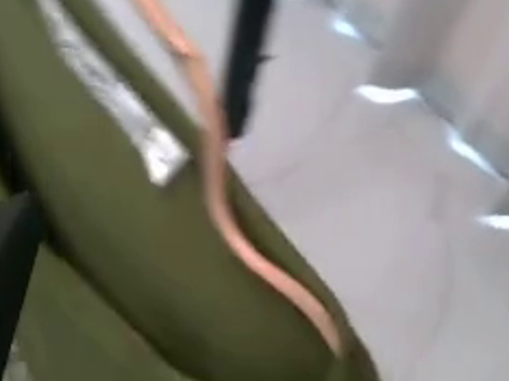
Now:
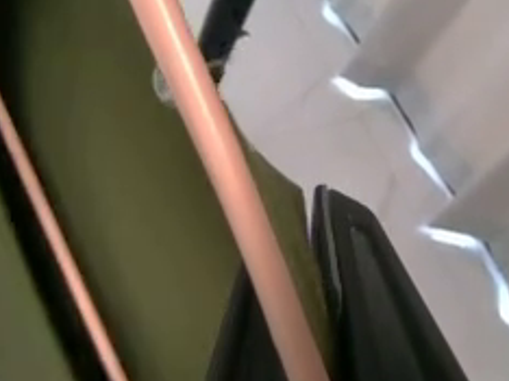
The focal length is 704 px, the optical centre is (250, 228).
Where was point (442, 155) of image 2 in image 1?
[487, 142]
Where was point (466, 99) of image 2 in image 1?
[499, 80]
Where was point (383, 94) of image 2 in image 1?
[413, 93]
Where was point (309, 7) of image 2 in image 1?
[319, 23]
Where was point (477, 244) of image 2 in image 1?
out of view
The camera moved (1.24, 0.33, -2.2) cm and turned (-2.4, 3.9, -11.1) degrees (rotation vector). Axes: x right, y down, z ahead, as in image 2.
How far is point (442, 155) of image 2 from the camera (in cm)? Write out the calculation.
Match in image 1: (487, 142)
Lens distortion: small
Without the rotation = (487, 142) rotated by (2.4, -3.9, 11.1) degrees = (451, 156)
Shift in x = 451 - 442 = 9 px, too small to triangulate
Depth by eye ≈ 156.3 cm
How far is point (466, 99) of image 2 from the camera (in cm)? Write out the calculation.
Match in image 1: (499, 80)
Lens distortion: small
Without the rotation = (499, 80) rotated by (2.4, -3.9, 11.1) degrees = (474, 98)
Shift in x = 474 - 466 = 8 px, too small to triangulate
Depth by eye ≈ 146.8 cm
